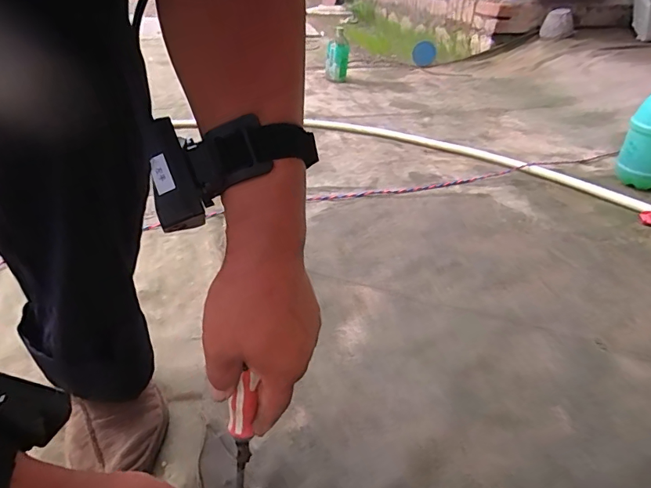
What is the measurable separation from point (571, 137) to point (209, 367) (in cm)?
138.0

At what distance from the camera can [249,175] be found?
0.903 feet

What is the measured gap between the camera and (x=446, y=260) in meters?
0.791

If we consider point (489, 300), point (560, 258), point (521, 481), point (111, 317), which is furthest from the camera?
point (560, 258)

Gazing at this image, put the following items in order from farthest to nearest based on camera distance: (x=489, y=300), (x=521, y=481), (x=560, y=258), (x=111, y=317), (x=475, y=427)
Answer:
(x=560, y=258) > (x=489, y=300) > (x=475, y=427) > (x=521, y=481) > (x=111, y=317)

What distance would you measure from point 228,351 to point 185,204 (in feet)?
0.331

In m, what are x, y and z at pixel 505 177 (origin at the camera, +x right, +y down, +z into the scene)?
(0.436, -0.160, 1.106)

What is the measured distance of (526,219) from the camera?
933 millimetres

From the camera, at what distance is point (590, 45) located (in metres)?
2.095

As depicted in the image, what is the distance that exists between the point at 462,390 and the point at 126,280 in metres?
0.404

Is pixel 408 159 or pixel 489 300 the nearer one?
pixel 489 300

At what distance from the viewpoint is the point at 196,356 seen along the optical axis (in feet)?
1.953

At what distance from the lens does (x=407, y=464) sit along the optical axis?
1.494 feet

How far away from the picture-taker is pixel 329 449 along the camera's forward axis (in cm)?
47.2

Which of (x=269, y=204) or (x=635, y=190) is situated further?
(x=635, y=190)

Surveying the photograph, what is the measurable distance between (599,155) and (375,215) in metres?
0.685

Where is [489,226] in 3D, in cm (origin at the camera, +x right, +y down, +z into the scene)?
(33.1, -3.4, 92.0)

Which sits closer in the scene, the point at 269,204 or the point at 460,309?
the point at 269,204

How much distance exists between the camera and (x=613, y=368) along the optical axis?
57.5 cm

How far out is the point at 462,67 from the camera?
2274 mm

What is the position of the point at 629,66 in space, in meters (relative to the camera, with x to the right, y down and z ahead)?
(1.108, -0.647, 1.696)

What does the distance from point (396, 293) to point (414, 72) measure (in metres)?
1.779

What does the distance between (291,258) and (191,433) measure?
302 mm
